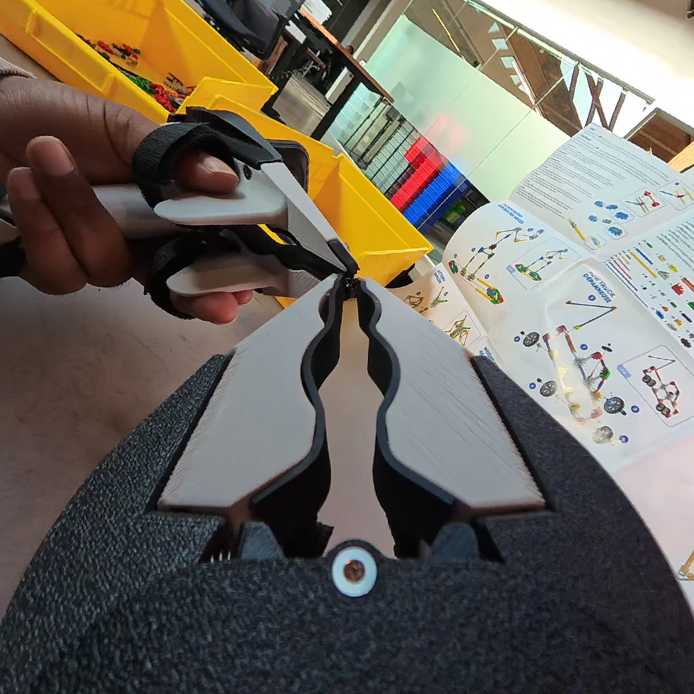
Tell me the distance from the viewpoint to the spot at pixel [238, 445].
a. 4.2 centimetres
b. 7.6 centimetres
b.

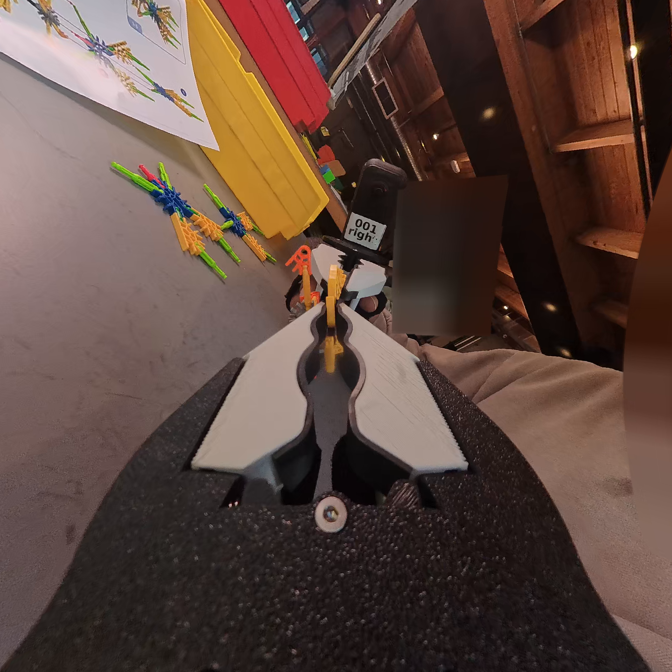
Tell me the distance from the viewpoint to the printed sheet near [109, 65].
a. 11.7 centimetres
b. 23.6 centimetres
b.

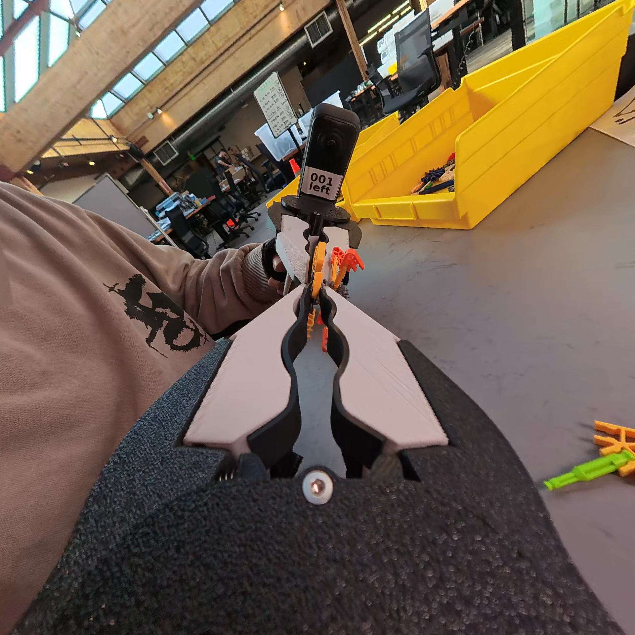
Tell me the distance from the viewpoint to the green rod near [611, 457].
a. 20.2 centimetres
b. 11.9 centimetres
b.

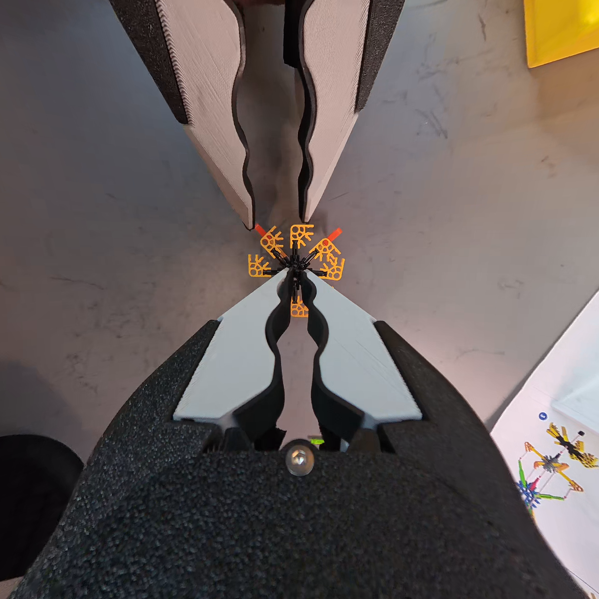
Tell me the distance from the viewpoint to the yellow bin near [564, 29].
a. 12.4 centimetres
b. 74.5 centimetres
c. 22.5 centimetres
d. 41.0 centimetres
a.

